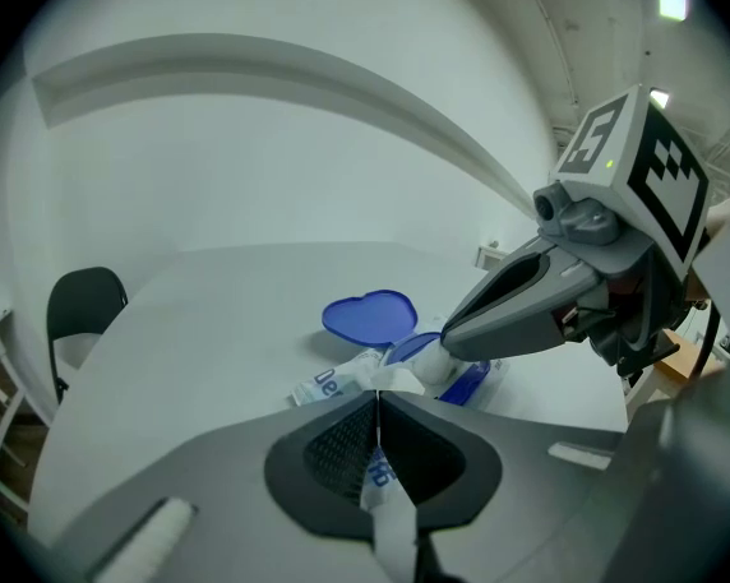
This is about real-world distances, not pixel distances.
How far from the spot at pixel 391,274 is the spot at pixel 328,272?
It's about 15.2 cm.
Let me know the depth of the spot at pixel 209,218.
I'd estimate 56.0 cm.
From the camera, how far is the spot at pixel 320,274?
Looks like 42.3 cm.
what is distance of the spot at pixel 391,274 to the camera
Maybe 47.1 cm.
